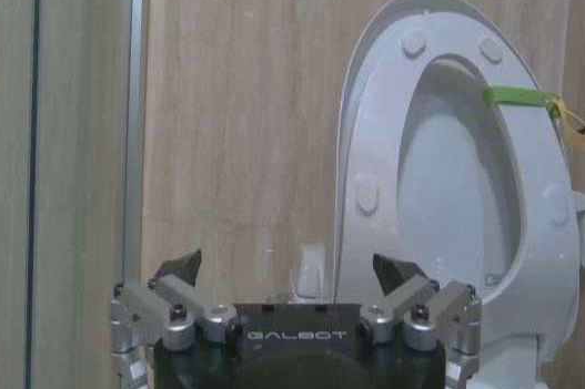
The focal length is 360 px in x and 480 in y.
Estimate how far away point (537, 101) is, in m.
0.591
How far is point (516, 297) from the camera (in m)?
0.525
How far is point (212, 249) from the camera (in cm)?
86.6
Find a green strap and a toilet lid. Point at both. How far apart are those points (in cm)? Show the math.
Green strap: at (498, 94), depth ≈ 59.8 cm
Toilet lid: at (454, 186), depth ≈ 63.2 cm
Difference in the image plane ≈ 13.1 cm
Depth difference = 63.2 − 59.8 = 3.4 cm
Straight-line distance = √(difference in the image plane² + depth difference²) = √(13.1² + 3.4²) = 13.5 cm
